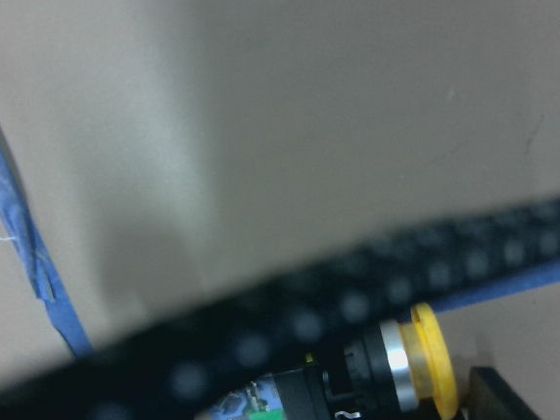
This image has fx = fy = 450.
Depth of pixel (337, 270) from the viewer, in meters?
~0.162 meters
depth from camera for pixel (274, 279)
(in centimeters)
~16.4 centimeters
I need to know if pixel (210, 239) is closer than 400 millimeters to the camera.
Yes
